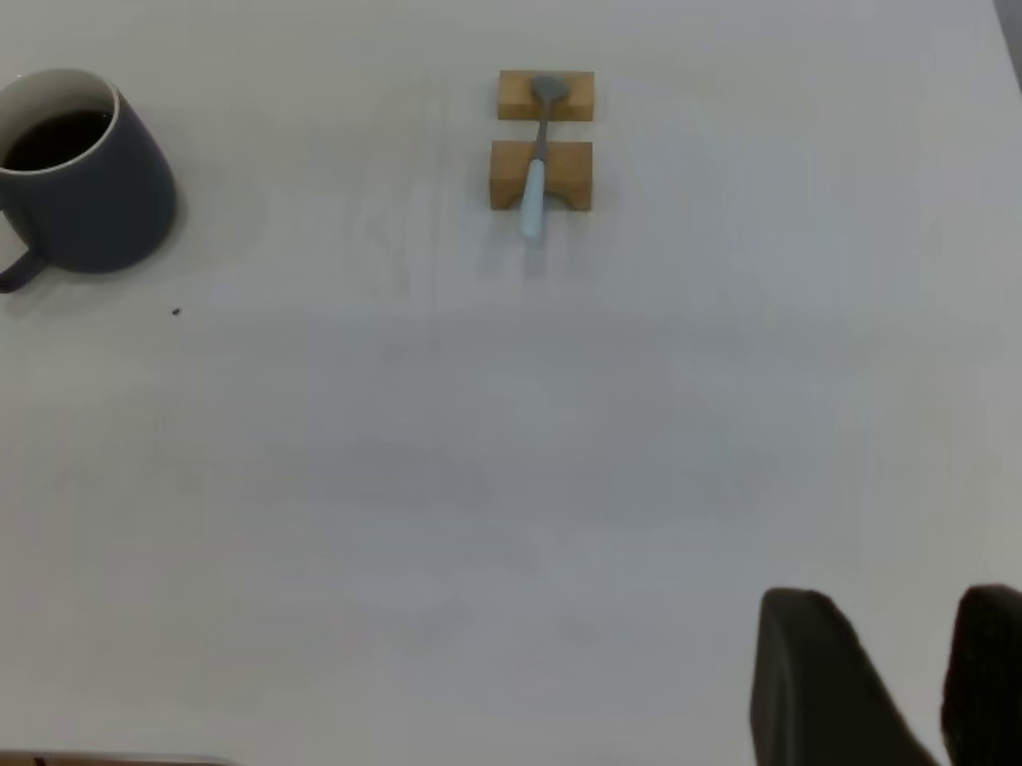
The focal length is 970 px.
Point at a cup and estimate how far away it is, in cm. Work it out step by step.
Pixel: (96, 192)
Edges: (89, 74), (89, 273)
Span in the image = 273 - 74 = 199 px
True span ≈ 11.1 cm
Depth = focal length · true span / span in the image = 970 · 11.1 / 199 = 54.1 cm
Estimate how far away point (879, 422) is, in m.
0.517
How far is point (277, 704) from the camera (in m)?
0.449
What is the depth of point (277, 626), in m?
0.468
